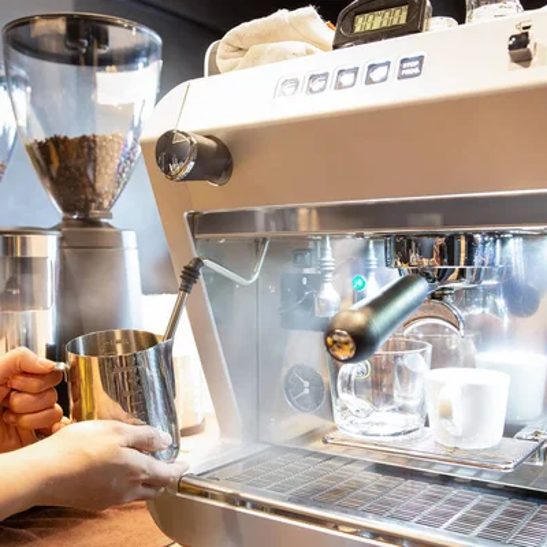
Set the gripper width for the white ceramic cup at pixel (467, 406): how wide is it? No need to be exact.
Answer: 4 inches wide.
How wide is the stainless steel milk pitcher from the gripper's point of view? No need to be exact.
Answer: It's about 4 inches across.
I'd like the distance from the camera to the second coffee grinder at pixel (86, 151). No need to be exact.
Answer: The camera is 64 inches from the second coffee grinder at pixel (86, 151).
